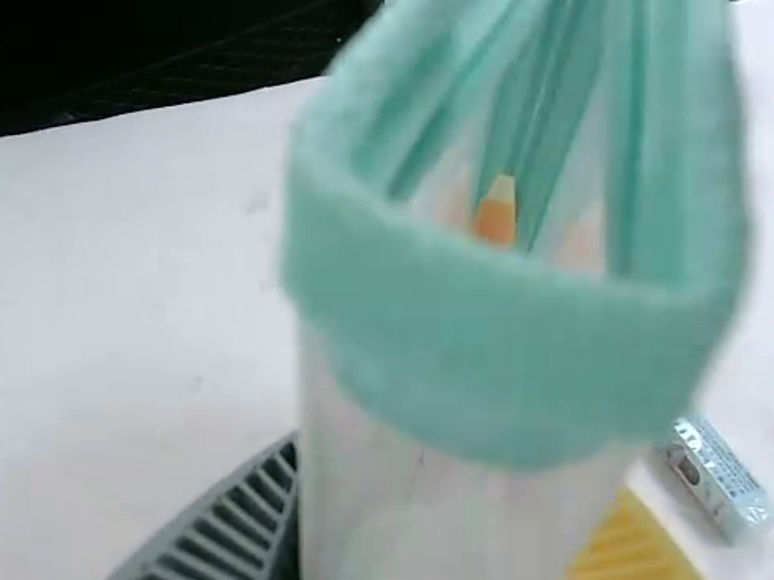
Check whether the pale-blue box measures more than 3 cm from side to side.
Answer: no
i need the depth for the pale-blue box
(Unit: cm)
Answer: 24.5 cm
